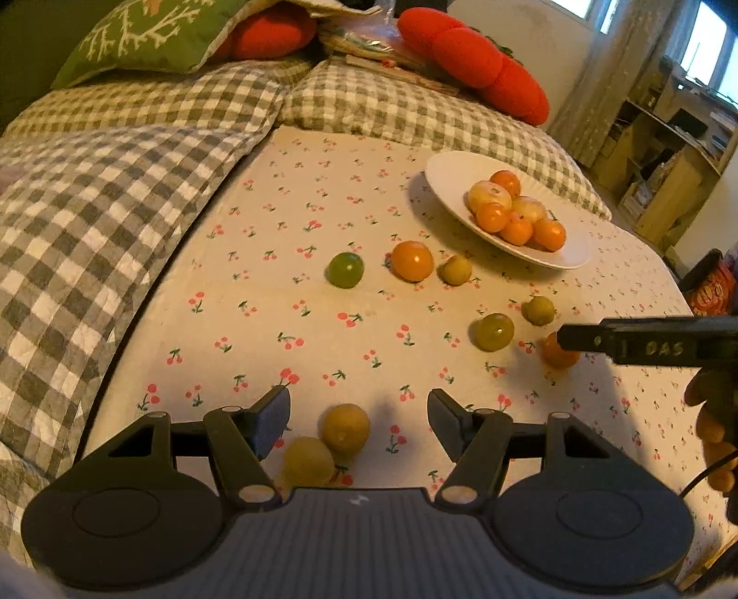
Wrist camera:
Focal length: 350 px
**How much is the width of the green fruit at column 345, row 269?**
0.026 m, roughly.

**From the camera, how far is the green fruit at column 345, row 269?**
It's about 0.252 m away.

